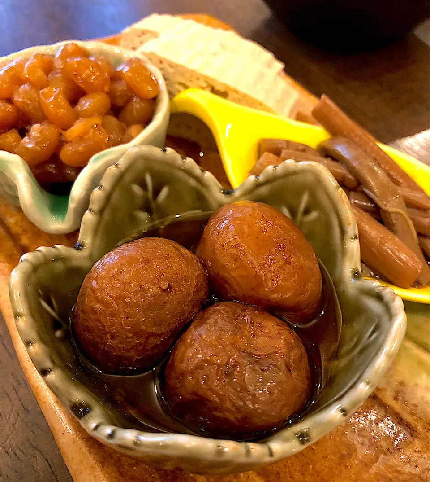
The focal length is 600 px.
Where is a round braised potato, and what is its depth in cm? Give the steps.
Location: (236, 371)
Opposite edges: (164, 379), (308, 365)
Size in the image = √((308 − 164)² + (379 − 365)²) = 145 px
True size ≈ 3.1 cm
Depth = focal length × true size / size in the image = 600 × 3.1 / 145 = 12.8 cm
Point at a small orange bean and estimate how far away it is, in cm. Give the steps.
Location: (84, 147)
Opposite edges: (63, 161), (106, 132)
Size in the image = √((106 − 63)² + (161 − 132)²) = 52 px
True size ≈ 1.5 cm
Depth = focal length × true size / size in the image = 600 × 1.5 / 52 = 17.3 cm
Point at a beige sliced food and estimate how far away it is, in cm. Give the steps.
Location: (196, 39)
Opposite edges: (125, 29), (284, 65)
Size in the image = √((284 − 125)² + (65 − 29)²) = 163 px
True size ≈ 6.1 cm
Depth = focal length × true size / size in the image = 600 × 6.1 / 163 = 22.5 cm
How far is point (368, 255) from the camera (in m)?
0.185
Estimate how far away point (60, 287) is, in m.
0.143
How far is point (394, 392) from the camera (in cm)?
16.3
